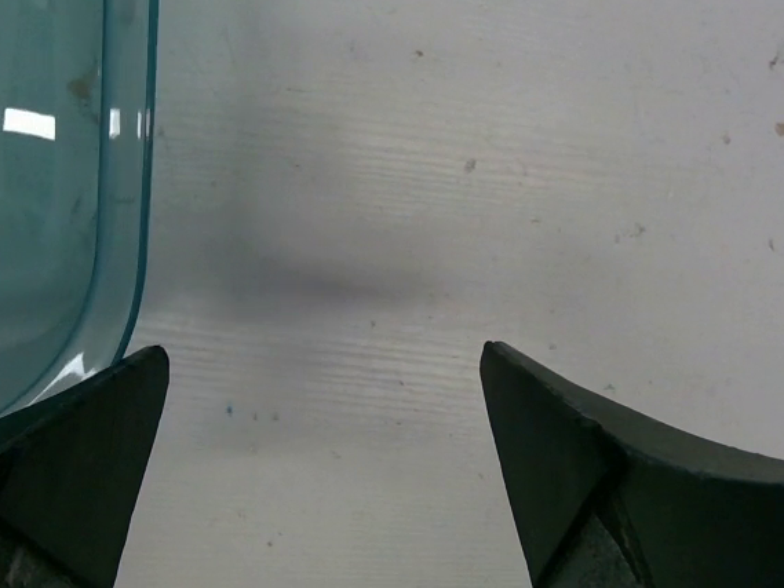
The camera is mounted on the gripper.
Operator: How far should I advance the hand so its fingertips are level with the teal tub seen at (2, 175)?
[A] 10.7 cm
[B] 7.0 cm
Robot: B
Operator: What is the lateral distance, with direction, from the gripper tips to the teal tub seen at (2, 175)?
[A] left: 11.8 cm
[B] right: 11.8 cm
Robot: A
